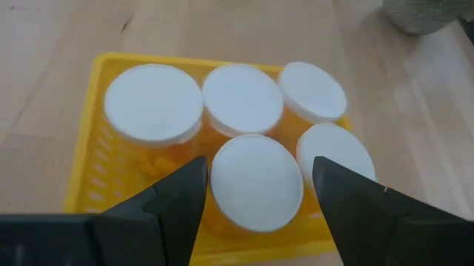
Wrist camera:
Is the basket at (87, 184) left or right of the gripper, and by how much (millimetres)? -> left 79mm
